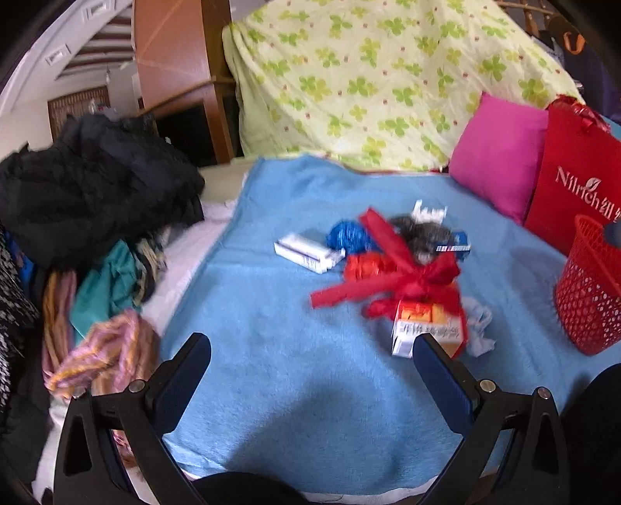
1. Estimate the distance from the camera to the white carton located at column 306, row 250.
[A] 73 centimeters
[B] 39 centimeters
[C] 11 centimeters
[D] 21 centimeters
B
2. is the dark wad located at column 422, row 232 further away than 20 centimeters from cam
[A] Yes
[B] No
A
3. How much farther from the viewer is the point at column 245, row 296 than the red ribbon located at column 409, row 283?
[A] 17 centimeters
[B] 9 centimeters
B
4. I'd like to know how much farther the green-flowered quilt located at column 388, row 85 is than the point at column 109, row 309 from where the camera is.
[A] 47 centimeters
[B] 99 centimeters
A
